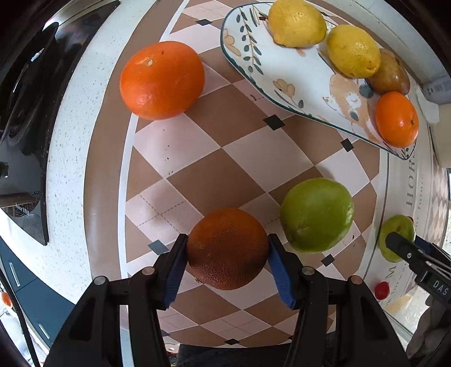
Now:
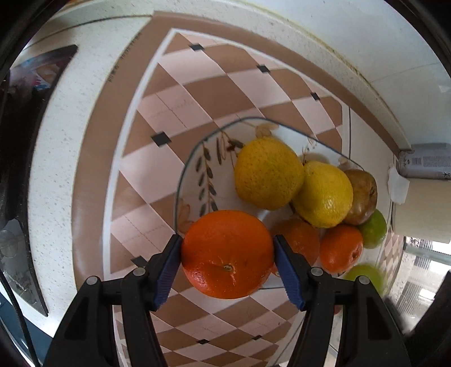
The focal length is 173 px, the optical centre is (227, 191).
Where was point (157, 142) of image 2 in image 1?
[201, 24]
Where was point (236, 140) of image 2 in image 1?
[265, 14]
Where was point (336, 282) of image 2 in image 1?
on the gripper
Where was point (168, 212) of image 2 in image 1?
[212, 59]
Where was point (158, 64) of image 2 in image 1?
out of view
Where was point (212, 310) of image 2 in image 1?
[269, 184]
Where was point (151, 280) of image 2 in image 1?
on the gripper
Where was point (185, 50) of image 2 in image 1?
out of view
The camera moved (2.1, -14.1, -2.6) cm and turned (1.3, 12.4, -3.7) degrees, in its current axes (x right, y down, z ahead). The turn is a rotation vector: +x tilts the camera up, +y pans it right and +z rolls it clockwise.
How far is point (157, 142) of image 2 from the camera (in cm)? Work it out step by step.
In image 1: (201, 24)
Lens distortion: too large to triangulate
Estimated depth ≈ 14.4 cm
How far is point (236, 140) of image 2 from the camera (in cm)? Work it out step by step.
In image 1: (265, 14)
Lens distortion: too large to triangulate
Estimated depth ≈ 14.5 cm
